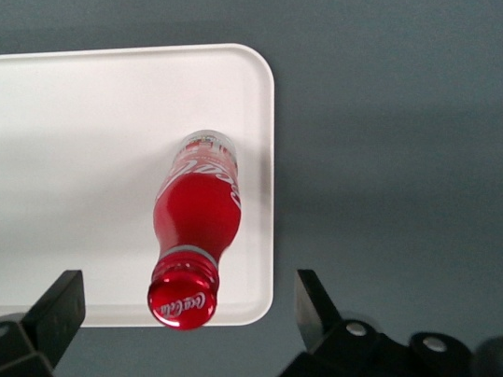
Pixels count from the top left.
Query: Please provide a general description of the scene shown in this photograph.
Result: A red bottle with white Coca-Cola lettering lies on a white tray with rounded corners. The tray rests on a plain grey surface, and two black gripper fingers are visible along the lower edge of the view.
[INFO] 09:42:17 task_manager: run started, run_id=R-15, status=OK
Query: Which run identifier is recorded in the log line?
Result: The recorded run identifier is R-15.
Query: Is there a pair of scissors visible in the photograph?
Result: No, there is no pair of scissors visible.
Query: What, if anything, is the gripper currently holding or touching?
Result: The gripper does not appear to be holding or touching anything.
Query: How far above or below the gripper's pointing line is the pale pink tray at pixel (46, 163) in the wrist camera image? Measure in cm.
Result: 2.2 cm up
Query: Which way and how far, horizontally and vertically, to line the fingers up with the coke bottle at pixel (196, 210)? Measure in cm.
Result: 0.3 cm right and 2.0 cm up
